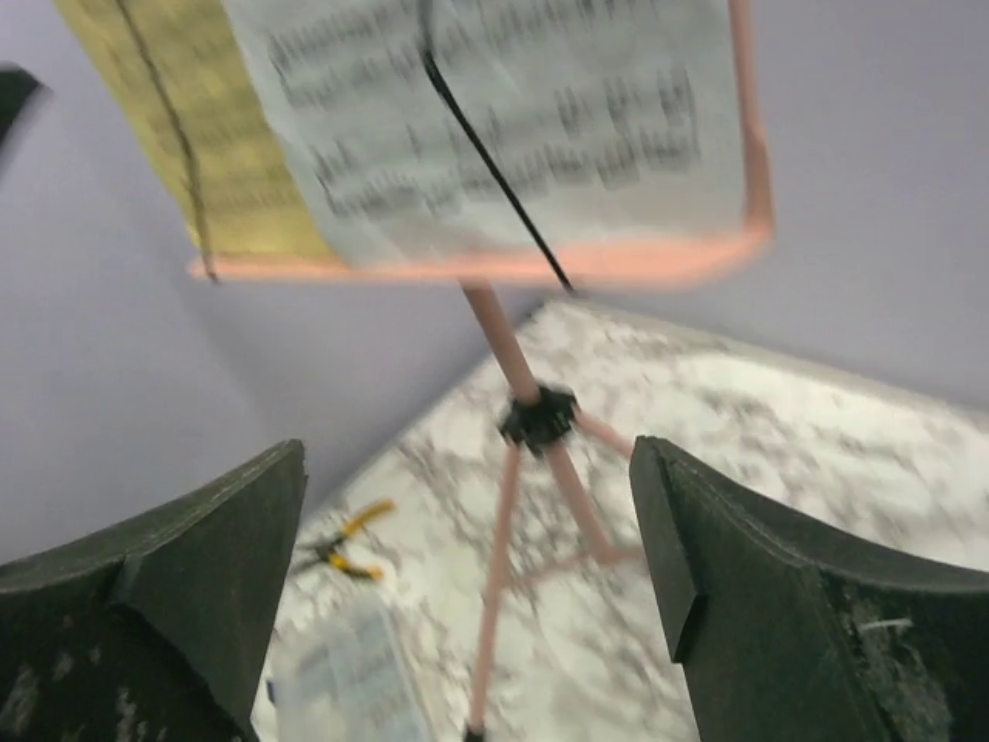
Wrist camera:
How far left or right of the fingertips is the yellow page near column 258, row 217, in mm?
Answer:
I'd say 142 mm to the left.
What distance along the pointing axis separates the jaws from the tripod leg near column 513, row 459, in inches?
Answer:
6.7 in or so.
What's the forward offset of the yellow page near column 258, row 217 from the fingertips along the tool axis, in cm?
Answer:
Around 23.5 cm to go.
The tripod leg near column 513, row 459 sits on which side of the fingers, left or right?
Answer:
Looks like right.
